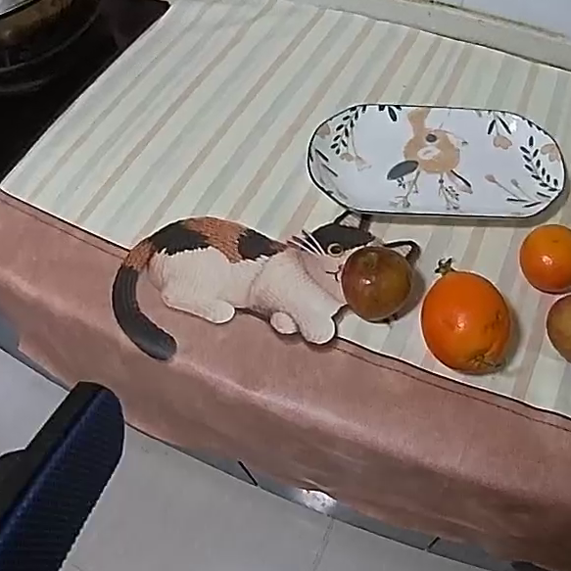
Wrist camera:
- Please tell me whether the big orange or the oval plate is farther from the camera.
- Of the big orange and the oval plate, the more distant from the viewpoint is the oval plate.
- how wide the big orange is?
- The big orange measures 0.09 meters across.
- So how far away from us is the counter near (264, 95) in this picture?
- The counter is at a depth of 0.73 meters.
